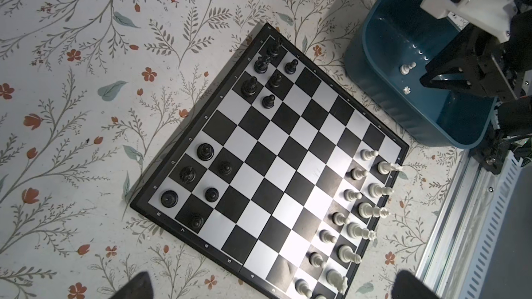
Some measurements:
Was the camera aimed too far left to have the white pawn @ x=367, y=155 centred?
yes

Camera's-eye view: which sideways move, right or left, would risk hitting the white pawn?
right

